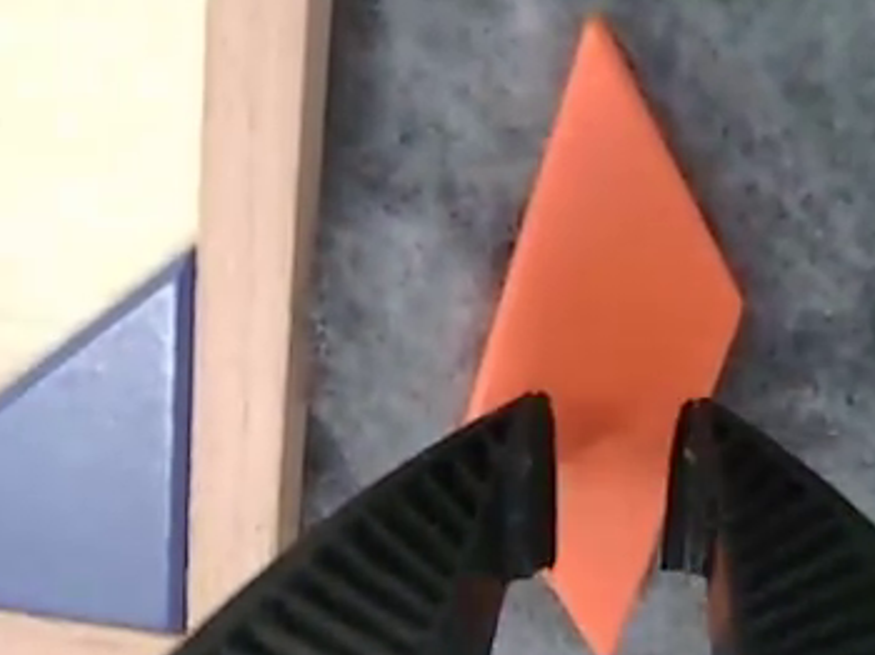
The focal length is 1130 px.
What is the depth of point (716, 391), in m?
0.137
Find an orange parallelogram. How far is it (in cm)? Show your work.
Pixel: (611, 283)
Endpoints: (498, 308), (719, 378)
Apparent size = √((719 - 498)² + (378 - 308)²) = 232 px
True size ≈ 2.6 cm
Depth = focal length × true size / apparent size = 1130 × 2.6 / 232 = 12.7 cm
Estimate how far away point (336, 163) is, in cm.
12.9
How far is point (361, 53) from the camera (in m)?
0.125
